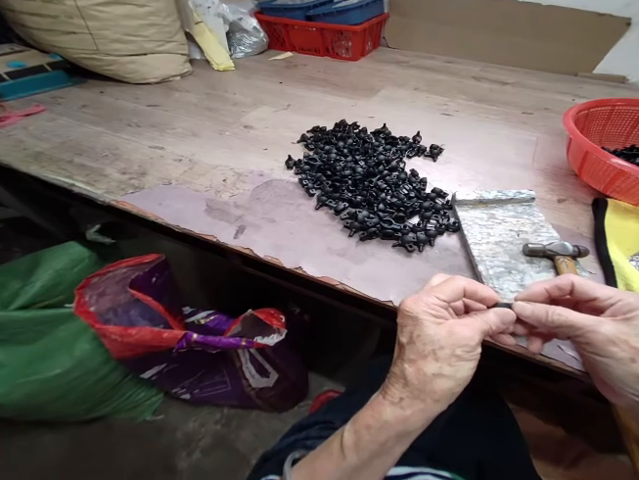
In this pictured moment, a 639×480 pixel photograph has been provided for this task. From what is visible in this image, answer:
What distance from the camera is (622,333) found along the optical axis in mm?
172

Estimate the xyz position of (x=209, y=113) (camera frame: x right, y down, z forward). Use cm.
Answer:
(-20.9, -32.1, 59.1)

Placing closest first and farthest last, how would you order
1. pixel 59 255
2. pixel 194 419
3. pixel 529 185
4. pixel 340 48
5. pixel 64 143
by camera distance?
pixel 529 185
pixel 64 143
pixel 340 48
pixel 59 255
pixel 194 419

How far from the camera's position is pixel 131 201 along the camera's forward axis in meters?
0.45

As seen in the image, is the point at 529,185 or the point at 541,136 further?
the point at 541,136

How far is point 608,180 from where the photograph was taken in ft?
1.08

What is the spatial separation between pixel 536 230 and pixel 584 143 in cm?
16.3

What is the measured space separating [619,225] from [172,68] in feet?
3.06

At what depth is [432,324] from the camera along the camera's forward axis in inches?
8.26

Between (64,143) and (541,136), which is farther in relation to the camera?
(64,143)

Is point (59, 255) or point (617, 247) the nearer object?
point (617, 247)

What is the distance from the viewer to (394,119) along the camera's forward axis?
0.54m

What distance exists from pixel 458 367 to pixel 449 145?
44.3 centimetres

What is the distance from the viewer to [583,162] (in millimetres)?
350

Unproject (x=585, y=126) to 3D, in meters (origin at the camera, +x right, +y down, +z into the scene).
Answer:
(0.430, -0.240, 0.411)

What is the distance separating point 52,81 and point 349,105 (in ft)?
2.08

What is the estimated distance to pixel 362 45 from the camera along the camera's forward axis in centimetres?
73.2

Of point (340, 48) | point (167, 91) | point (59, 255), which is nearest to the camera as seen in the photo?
point (167, 91)

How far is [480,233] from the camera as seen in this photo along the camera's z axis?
34.0 cm

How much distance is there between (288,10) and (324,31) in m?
0.11

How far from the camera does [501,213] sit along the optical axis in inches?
14.11

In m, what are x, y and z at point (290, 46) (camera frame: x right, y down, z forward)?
(-0.086, -0.719, 0.796)

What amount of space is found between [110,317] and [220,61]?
0.76 meters
